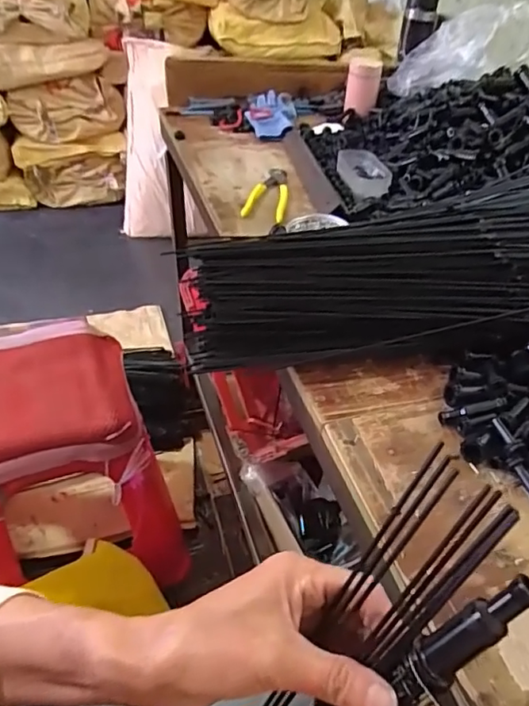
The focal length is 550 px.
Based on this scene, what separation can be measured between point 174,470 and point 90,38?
1.538m

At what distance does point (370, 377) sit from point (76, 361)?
565mm

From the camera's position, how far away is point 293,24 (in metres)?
1.961

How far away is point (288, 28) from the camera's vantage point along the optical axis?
1963 millimetres

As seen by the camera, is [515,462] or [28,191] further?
[28,191]

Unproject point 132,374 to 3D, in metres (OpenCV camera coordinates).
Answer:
(-0.340, 0.061, 1.460)

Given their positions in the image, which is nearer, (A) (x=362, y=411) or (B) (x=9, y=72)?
(A) (x=362, y=411)

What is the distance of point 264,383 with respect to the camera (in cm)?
142.3

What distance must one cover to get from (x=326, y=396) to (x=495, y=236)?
25.5 cm

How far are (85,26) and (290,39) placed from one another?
26.96 inches

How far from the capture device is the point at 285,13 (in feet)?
6.289

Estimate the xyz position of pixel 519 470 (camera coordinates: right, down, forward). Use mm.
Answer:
(225, 105, 458)

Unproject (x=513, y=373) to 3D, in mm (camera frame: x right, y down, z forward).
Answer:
(251, 21, 530)

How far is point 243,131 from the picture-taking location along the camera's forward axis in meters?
1.070

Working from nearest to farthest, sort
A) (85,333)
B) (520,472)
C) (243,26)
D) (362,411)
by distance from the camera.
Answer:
(520,472), (362,411), (85,333), (243,26)

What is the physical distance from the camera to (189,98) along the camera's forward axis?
1166mm

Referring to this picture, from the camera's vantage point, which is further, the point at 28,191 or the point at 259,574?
the point at 28,191

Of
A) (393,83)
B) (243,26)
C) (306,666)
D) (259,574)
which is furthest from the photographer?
(243,26)

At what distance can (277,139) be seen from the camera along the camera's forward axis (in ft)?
3.413

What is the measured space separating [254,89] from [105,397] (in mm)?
693

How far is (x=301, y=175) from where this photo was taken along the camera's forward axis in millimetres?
940

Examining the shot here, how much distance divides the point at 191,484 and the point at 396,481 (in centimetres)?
94.8

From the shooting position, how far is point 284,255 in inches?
22.22
